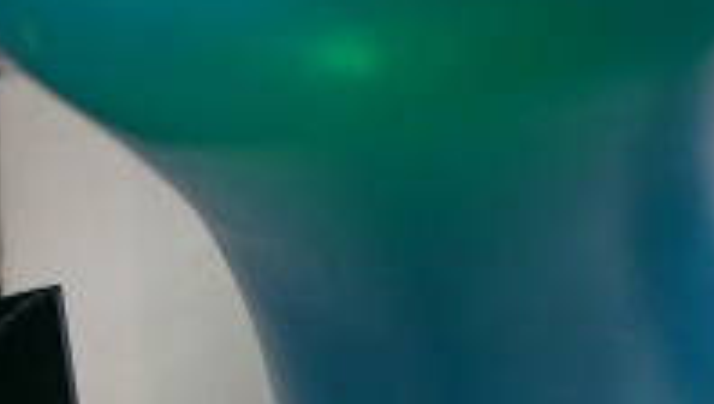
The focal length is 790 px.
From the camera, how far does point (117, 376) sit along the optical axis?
0.201 m

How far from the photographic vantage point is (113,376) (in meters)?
0.201

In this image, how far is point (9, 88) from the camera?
31.7cm

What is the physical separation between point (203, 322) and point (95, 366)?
0.101 feet

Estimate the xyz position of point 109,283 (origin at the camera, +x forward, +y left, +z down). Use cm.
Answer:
(22.6, 7.2, 2.4)

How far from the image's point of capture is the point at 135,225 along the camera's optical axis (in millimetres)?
242

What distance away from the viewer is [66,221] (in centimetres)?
25.0

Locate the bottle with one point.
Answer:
[463, 283]

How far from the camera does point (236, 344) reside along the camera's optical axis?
20.0 centimetres

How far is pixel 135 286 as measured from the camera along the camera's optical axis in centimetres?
22.3

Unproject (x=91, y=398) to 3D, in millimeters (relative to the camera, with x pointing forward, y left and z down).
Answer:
(198, 68, 51)

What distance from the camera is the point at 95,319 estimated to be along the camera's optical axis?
0.218m
